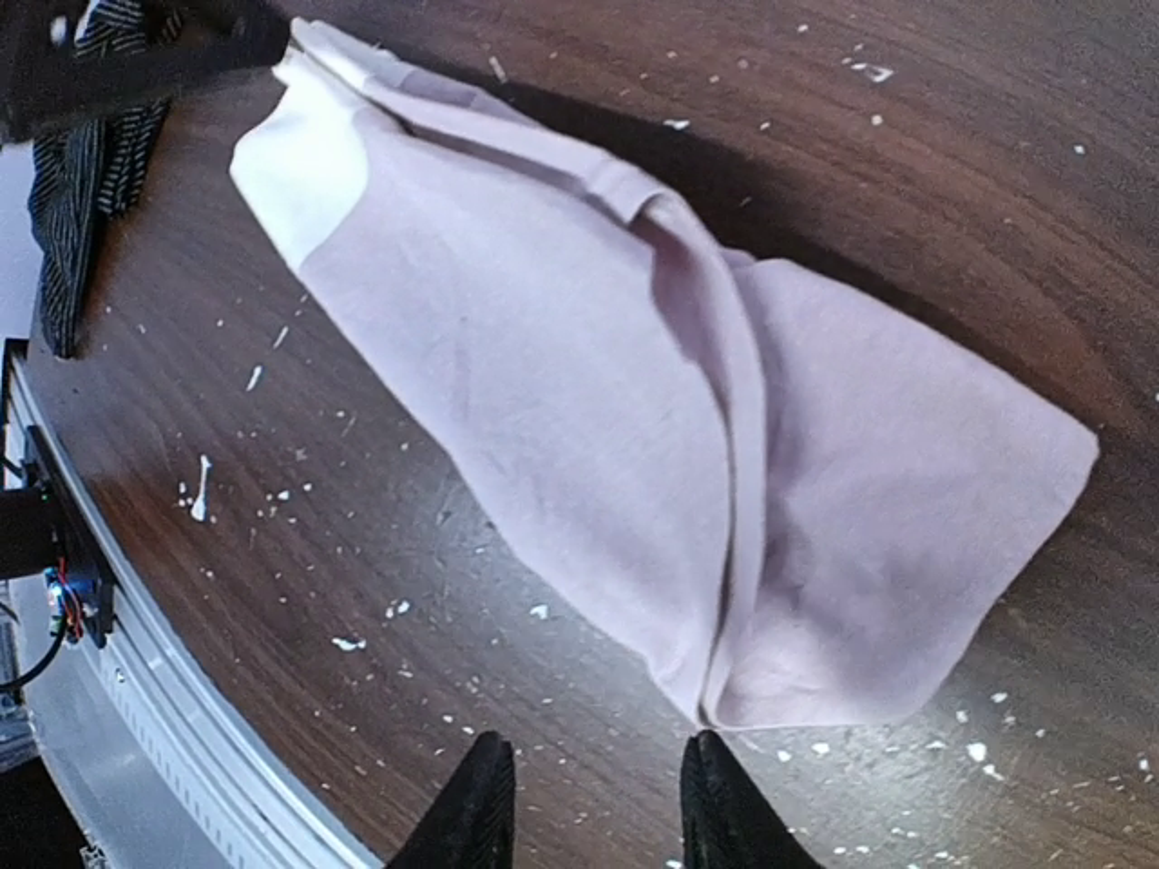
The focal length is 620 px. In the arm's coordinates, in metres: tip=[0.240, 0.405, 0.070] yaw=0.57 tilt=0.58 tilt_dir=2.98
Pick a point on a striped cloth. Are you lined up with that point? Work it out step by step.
Striped cloth: at (73, 218)
Going straight down, the gripper lands at: (682, 666)
Gap right in the image ≈ -0.348 m
Gap up in the image ≈ 0.182 m
Image right, in the arm's axes = (cos(yaw), sin(yaw)) = (cos(0.57), sin(0.57)) = (0.842, 0.540)
Image up, in the arm's axes = (-sin(yaw), cos(yaw)) = (-0.540, 0.842)
Move = gap right * image right + gap up * image up = -0.348 * (0.842, 0.540) + 0.182 * (-0.540, 0.842) = (-0.391, -0.035) m
New position = tip + move = (0.240, 0.405) + (-0.391, -0.035) = (-0.151, 0.370) m
Length of the move = sqrt((-0.391)^2 + (-0.035)^2) = 0.393 m
Lined up (within 0.02 m)? 0.393 >= 0.02, so no
